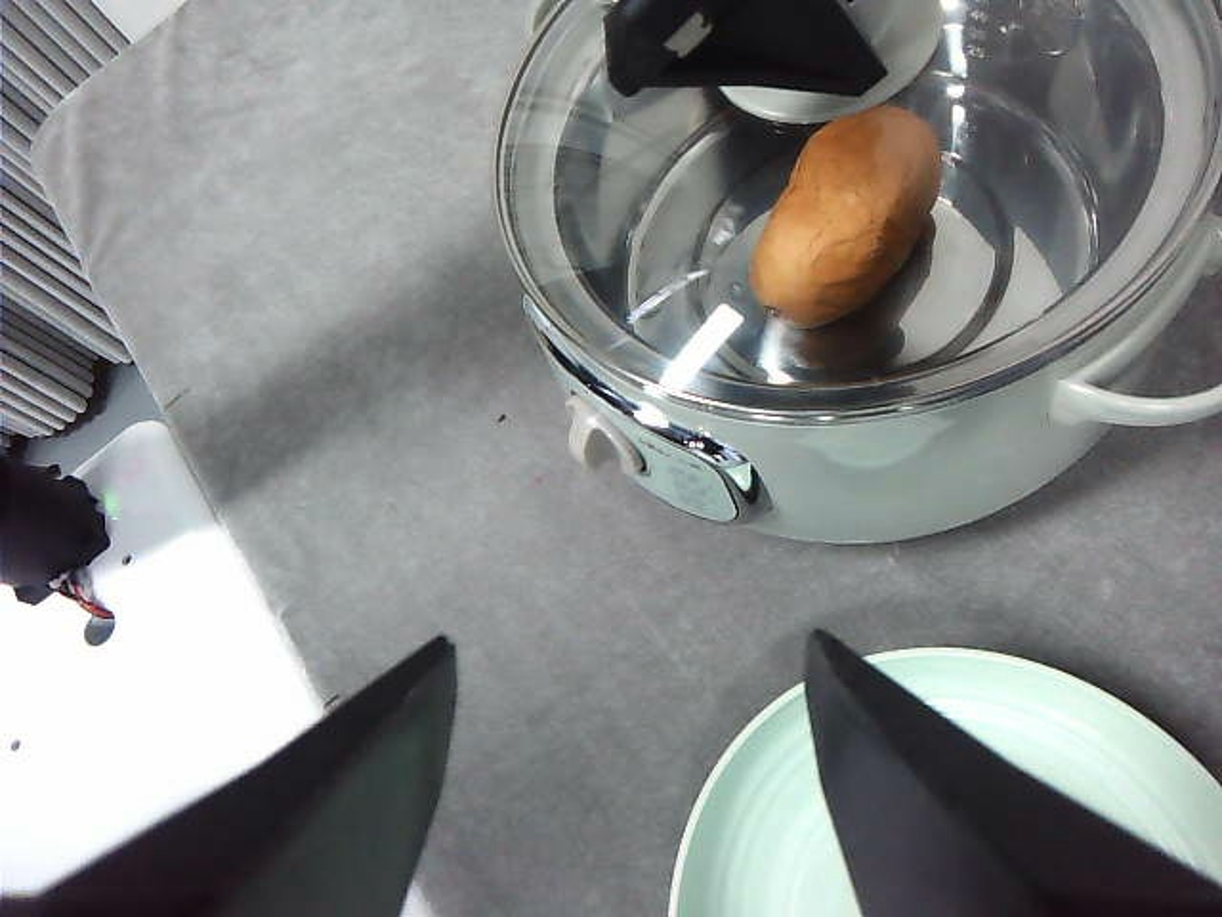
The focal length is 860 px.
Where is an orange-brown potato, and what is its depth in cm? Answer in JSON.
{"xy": [846, 224], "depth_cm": 31.6}
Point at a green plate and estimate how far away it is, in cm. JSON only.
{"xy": [757, 851], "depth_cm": 33.0}
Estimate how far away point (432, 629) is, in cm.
41.0
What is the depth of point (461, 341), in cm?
47.2
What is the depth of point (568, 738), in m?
0.37
